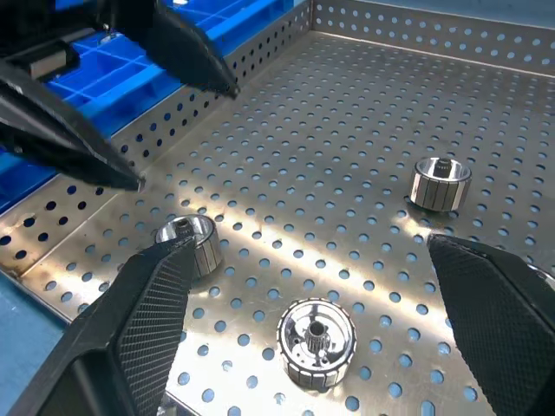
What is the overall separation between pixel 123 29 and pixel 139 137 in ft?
0.36

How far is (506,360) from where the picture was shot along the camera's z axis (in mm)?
68

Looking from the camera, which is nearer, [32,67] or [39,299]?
[32,67]

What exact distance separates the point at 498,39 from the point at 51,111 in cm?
43.6

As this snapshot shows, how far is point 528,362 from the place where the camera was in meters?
0.06

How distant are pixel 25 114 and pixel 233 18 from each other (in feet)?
1.02

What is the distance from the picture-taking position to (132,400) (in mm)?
62

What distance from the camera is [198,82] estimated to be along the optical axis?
187 millimetres

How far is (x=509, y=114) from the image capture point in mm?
321

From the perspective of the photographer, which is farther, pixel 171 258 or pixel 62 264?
pixel 62 264

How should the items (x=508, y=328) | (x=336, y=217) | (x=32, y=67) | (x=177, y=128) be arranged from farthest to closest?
(x=177, y=128), (x=336, y=217), (x=32, y=67), (x=508, y=328)

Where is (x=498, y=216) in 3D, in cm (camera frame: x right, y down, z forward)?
(16.1, 0.6, 24.2)

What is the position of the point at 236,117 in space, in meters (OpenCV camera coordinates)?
(-0.035, -0.088, 0.334)

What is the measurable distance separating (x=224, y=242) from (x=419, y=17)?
0.36m

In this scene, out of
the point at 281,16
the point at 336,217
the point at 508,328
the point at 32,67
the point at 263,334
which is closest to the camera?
the point at 508,328

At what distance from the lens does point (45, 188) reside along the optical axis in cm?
21.9

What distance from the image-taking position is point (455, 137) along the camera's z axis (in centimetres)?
30.0

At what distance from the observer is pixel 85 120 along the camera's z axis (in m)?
0.12

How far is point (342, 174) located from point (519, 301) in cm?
21.5

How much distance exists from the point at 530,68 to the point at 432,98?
4.86 inches

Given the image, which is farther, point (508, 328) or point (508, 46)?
point (508, 46)

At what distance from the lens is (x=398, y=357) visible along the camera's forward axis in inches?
7.13

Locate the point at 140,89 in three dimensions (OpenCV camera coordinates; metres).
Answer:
(-0.106, -0.095, 0.273)
